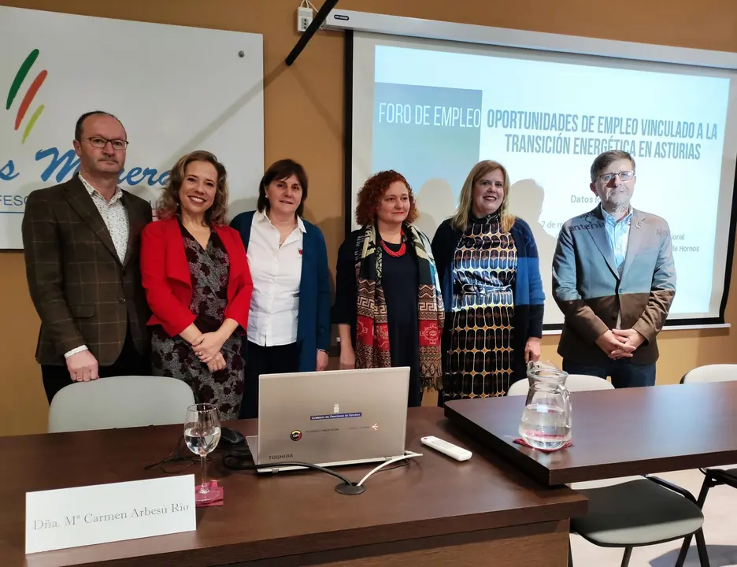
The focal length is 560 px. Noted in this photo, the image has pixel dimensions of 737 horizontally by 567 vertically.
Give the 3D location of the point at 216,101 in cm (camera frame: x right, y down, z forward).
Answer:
(-76, -91, 279)

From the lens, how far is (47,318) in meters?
2.05

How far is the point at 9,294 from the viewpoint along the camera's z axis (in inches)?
105

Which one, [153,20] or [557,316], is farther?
[557,316]

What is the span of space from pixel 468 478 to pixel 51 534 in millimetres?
833

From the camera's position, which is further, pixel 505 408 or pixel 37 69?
pixel 37 69

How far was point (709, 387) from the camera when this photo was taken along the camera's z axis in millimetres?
1955

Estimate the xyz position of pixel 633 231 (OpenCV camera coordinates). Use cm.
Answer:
(153, -30, 321)

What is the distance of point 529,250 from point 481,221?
0.91 feet

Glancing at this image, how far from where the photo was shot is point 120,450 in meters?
1.36

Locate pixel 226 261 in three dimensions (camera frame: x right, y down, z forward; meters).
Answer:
(-0.58, -0.09, 2.28)

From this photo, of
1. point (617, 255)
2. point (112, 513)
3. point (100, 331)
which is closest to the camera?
point (112, 513)

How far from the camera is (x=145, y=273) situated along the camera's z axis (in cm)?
215

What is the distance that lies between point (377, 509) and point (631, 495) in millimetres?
1107

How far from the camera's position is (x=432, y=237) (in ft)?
10.5

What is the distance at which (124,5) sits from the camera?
2.66 meters

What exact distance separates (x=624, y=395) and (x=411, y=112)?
75.9 inches

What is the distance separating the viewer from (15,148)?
256 centimetres

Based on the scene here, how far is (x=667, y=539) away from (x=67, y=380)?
83.8 inches

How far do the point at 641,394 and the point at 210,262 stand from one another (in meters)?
1.65

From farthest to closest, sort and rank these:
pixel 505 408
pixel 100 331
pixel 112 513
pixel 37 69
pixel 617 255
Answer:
pixel 617 255 > pixel 37 69 > pixel 100 331 > pixel 505 408 > pixel 112 513

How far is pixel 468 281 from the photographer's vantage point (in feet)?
8.82
